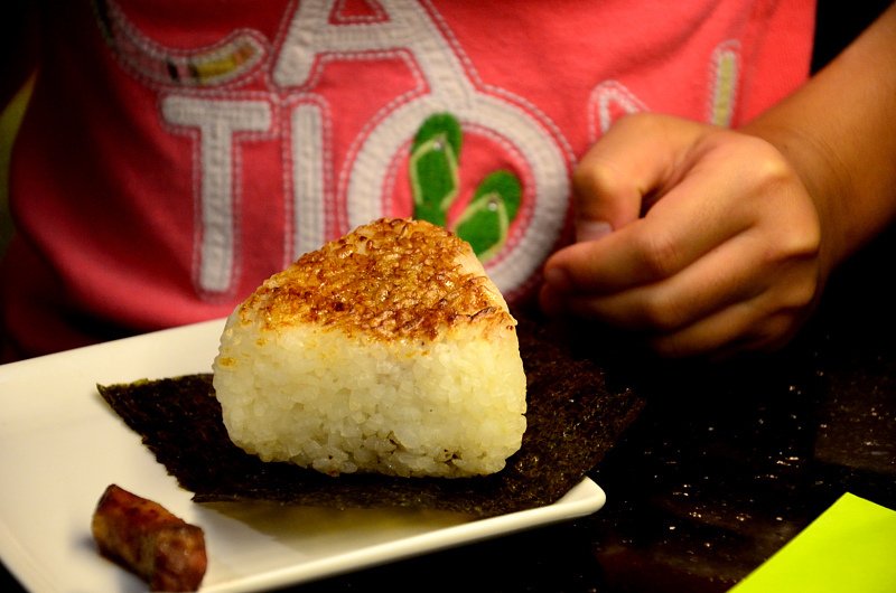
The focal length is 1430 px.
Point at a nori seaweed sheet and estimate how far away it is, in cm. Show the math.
Location: (519, 485)
Edges: (151, 449), (631, 422)
Apparent span = √((631 − 151)² + (449 − 422)²) = 481 px
Physical span ≈ 13.2 cm
Depth = focal length × physical span / apparent span = 1430 × 13.2 / 481 = 39.2 cm
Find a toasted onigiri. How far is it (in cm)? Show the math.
Location: (375, 359)
Edges: (214, 364), (521, 359)
Apparent span = √((521 − 214)² + (364 − 359)²) = 307 px
Physical span ≈ 8.1 cm
Depth = focal length × physical span / apparent span = 1430 × 8.1 / 307 = 37.7 cm
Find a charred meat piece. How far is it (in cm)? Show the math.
Location: (149, 540)
Edges: (98, 504), (202, 577)
Apparent span = √((202 − 98)² + (577 − 504)²) = 127 px
Physical span ≈ 3.0 cm
Depth = focal length × physical span / apparent span = 1430 × 3.0 / 127 = 33.8 cm
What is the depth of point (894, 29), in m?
0.525
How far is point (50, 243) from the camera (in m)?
0.537
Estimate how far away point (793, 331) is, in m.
0.495
